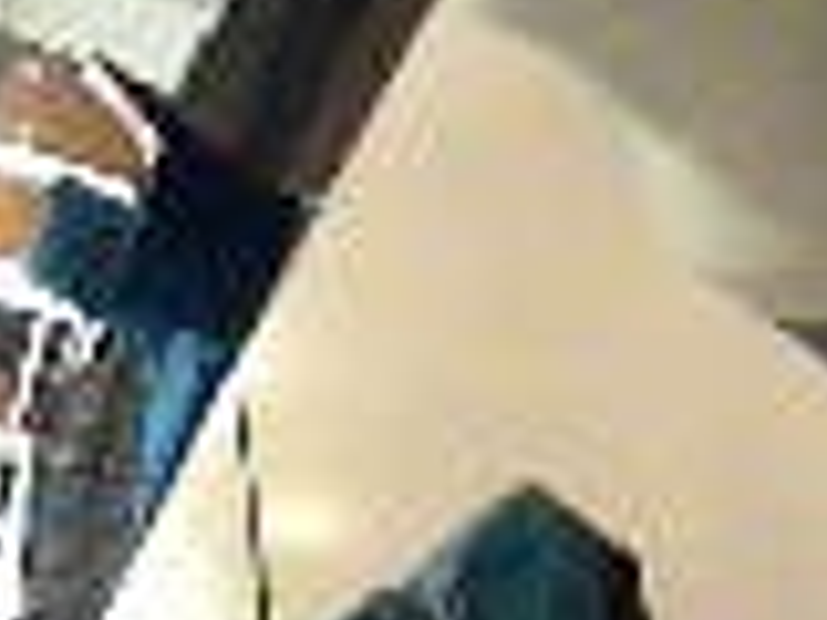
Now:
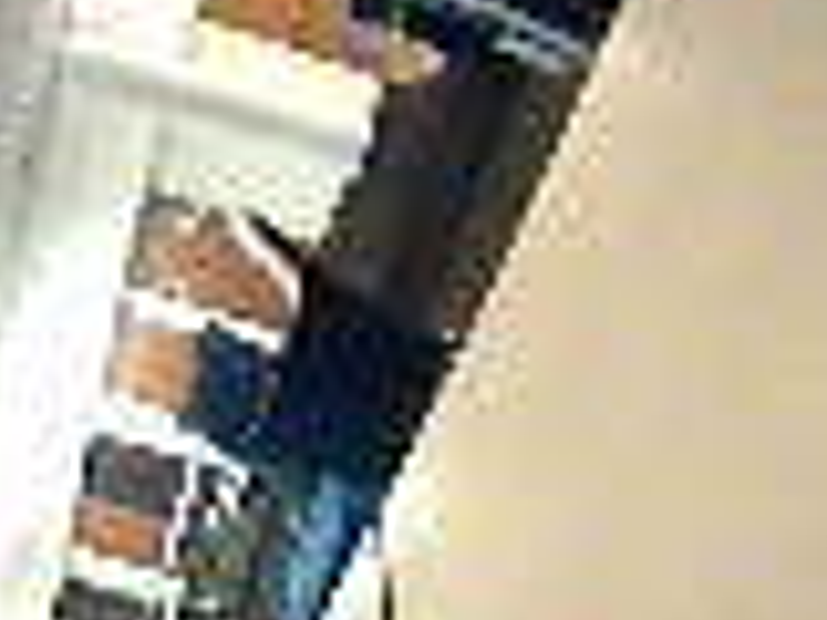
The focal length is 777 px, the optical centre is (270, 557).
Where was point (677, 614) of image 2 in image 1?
[483, 450]
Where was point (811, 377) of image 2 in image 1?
[596, 267]
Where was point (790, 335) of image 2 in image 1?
[584, 232]
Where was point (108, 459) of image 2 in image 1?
out of view
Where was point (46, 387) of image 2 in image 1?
out of view
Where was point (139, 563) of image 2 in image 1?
out of view
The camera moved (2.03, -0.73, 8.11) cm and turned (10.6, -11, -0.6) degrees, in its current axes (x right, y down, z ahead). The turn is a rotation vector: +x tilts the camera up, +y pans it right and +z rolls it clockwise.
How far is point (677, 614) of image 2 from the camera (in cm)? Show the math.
In image 1: (483, 450)
Lens distortion: too large to triangulate
Depth ≈ 32.8 cm
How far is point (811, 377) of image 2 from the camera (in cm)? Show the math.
In image 1: (596, 267)
Lens distortion: too large to triangulate
Depth ≈ 27.4 cm
